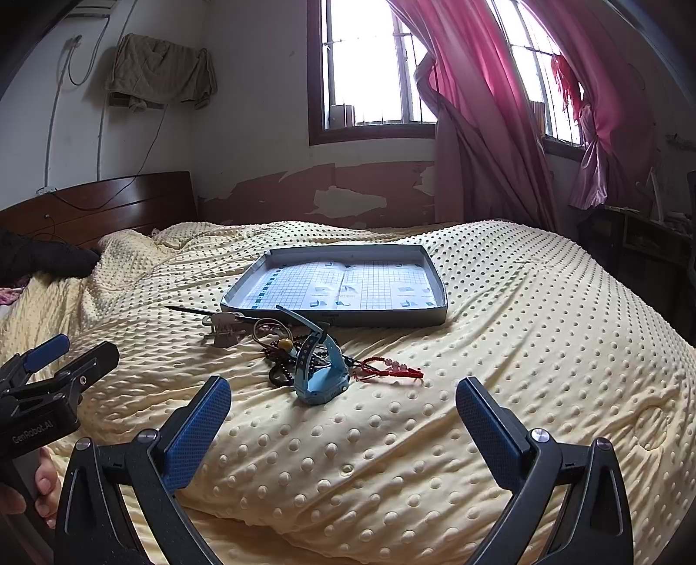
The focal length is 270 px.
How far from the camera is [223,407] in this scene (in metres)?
0.098

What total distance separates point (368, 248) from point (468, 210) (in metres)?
0.792

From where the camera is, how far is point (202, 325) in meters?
0.376

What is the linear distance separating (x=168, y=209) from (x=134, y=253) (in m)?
0.802

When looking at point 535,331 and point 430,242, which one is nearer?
point 535,331

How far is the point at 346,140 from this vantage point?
1.174 m

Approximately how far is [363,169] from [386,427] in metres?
1.263

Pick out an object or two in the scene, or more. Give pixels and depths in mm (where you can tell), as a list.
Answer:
- blue watch [324, 374]: 276 mm
- tangled bead bracelets [283, 354]

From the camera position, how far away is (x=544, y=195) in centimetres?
84.8

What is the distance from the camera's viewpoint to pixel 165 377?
10.60 inches

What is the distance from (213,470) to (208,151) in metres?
1.818

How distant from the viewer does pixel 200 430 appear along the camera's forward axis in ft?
0.254

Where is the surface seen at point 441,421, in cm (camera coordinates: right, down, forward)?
(8.7, 10.5, 20.9)

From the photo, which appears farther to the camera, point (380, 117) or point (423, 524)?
point (380, 117)

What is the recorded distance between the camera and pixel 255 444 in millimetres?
199

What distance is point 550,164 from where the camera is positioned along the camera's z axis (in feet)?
2.809

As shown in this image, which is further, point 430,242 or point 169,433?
point 430,242

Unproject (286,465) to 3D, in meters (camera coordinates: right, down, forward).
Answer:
(-0.046, 0.130, 0.183)
